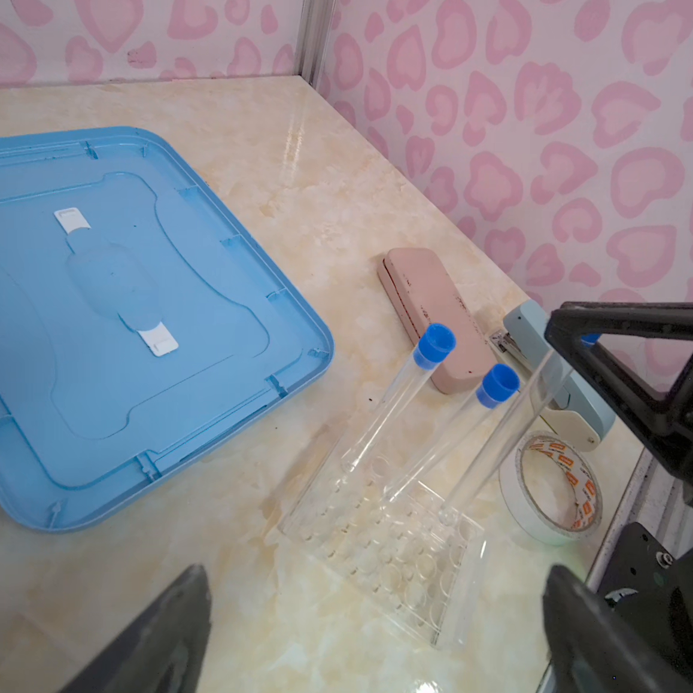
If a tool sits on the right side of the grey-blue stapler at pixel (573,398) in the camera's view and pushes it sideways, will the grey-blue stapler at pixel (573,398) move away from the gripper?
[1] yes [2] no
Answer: [2]
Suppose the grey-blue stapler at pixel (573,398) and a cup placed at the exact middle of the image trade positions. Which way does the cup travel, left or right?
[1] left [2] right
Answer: [2]
